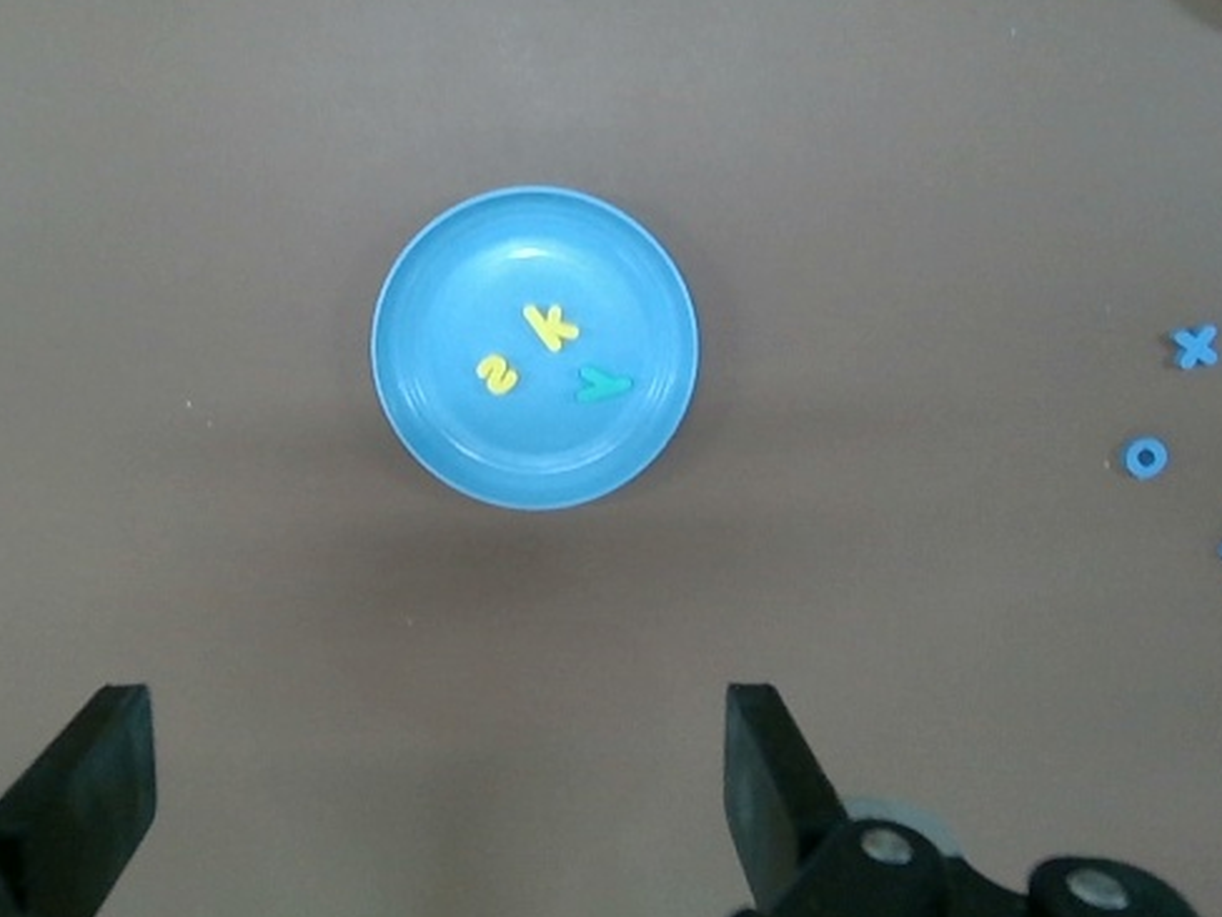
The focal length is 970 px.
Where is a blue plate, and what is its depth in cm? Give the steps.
Position in the image: (532, 316)
Opposite edges: (374, 349), (697, 349)
Span in pixels = 697 − 374 = 323 px
Physical span ≈ 19.6 cm
Distance = focal length × physical span / span in pixels = 970 × 19.6 / 323 = 58.9 cm
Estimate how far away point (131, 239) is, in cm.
61.3
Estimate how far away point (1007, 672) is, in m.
0.63
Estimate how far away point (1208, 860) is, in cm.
63.9
